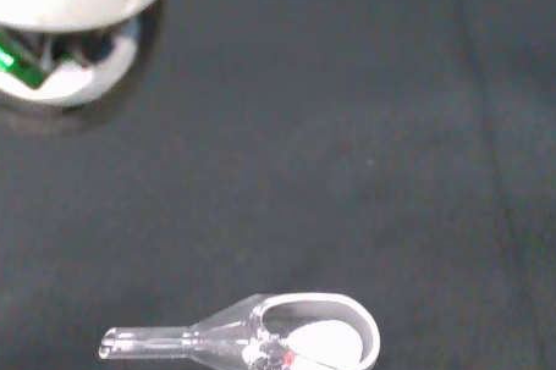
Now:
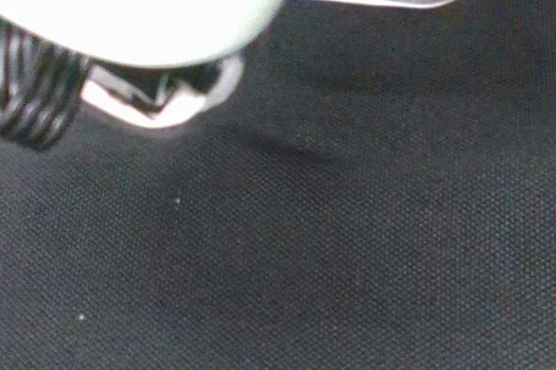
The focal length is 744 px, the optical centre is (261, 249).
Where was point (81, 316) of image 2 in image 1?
out of view
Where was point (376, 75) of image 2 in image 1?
out of view
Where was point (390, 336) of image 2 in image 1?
out of view
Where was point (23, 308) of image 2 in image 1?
out of view
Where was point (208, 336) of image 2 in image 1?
out of view
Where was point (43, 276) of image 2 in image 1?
out of view
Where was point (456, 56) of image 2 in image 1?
out of view
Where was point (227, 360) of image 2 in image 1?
out of view
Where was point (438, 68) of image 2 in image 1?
out of view
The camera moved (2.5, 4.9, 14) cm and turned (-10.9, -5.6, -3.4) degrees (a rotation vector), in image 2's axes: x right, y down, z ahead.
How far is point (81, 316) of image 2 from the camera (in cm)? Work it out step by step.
Same point in image 1: out of view, so can't triangulate
Estimated depth ≈ 12.3 cm
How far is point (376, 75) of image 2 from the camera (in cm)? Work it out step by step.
Same point in image 1: out of view, so can't triangulate
Estimated depth ≈ 13.9 cm
